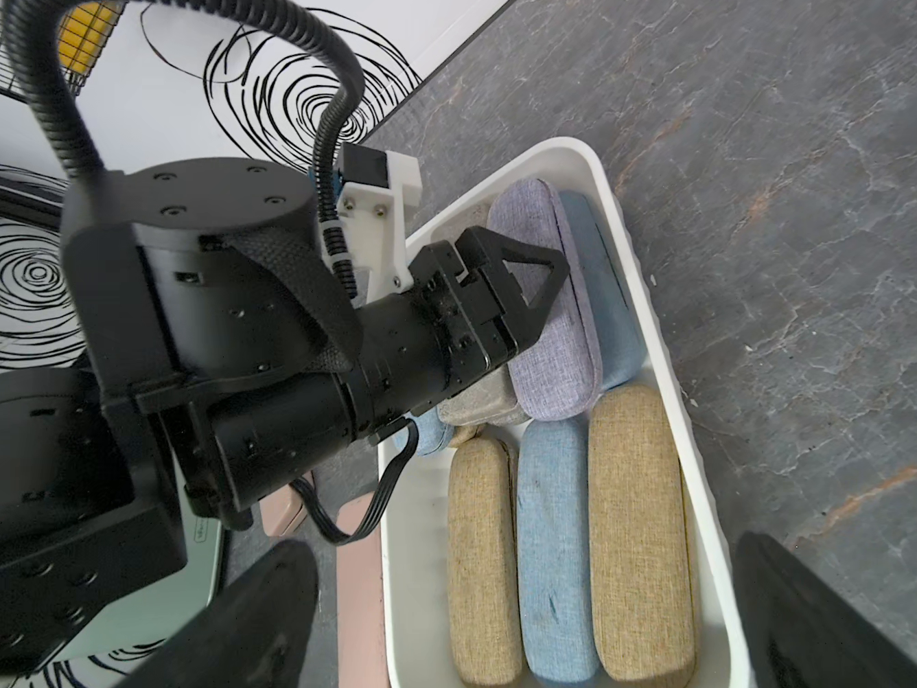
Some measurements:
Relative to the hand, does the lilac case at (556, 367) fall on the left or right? right
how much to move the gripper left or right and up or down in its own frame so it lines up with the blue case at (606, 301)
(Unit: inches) right 2.2 inches, then down 2.3 inches
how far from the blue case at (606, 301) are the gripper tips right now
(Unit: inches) 9.4 inches
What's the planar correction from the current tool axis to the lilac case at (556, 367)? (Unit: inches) right 0.7 inches, then down 3.3 inches
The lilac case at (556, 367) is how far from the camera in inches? 11.8 inches
